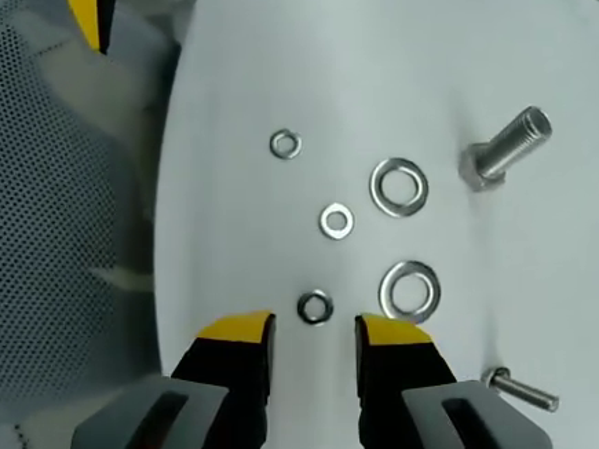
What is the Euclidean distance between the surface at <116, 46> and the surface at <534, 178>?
Somewhere around 32.0 cm.
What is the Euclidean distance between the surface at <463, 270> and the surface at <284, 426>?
Somewhere around 13.8 cm.
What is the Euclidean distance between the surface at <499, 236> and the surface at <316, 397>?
Somewhere around 14.5 cm.
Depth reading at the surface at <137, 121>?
Looks like 18.1 cm.
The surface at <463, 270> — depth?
Roughly 15.1 cm from the viewpoint.
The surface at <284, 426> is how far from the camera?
14.1 cm.
